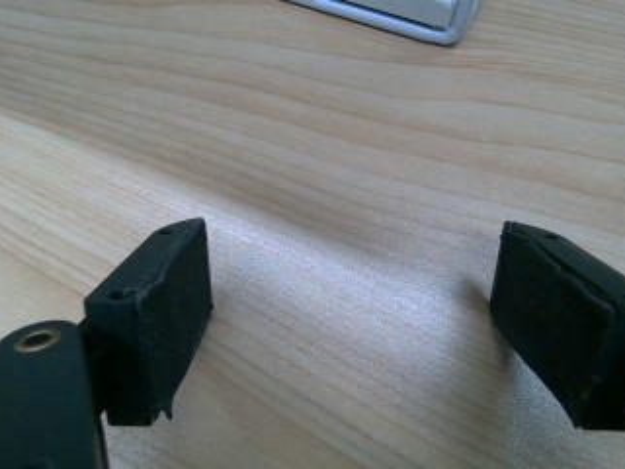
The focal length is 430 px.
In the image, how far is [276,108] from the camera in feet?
0.447

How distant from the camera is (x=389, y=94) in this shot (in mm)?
139

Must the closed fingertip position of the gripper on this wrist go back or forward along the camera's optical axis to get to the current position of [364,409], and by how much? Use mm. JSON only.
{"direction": "back", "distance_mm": 18}

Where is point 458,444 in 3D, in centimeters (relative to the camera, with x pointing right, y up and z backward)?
(3.1, -4.5, -9.1)

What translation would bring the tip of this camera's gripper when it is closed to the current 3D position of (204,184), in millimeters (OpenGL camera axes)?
(-41, 21, -11)

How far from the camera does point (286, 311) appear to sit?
0.345ft

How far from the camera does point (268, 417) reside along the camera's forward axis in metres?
0.094

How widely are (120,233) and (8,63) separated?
0.279 ft

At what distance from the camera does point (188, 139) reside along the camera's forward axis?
0.131 metres

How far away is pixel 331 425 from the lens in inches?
3.67

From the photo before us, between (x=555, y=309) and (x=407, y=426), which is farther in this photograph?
(x=407, y=426)

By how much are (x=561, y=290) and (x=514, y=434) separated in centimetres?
4.1

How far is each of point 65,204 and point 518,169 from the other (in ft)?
0.431

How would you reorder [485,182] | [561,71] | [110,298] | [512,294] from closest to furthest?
1. [110,298]
2. [512,294]
3. [485,182]
4. [561,71]

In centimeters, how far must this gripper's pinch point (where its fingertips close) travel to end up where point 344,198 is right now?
1.9

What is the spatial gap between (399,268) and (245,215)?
0.145 ft

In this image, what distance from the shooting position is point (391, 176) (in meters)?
0.124

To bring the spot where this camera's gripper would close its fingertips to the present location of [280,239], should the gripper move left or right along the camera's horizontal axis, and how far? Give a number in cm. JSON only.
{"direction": "left", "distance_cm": 1.9}

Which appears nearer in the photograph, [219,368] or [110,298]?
[110,298]

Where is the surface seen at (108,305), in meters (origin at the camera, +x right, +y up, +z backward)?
(-0.029, -0.010, -0.061)

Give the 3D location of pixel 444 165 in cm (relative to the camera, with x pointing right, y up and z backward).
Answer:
(3.9, 2.1, -12.6)

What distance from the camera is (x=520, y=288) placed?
82mm

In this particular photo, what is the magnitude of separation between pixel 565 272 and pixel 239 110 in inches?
4.09

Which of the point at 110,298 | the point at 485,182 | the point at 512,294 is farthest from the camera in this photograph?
the point at 485,182

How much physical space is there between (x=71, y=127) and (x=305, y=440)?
4.54 inches

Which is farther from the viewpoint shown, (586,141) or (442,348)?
(586,141)

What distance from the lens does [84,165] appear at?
0.126 metres
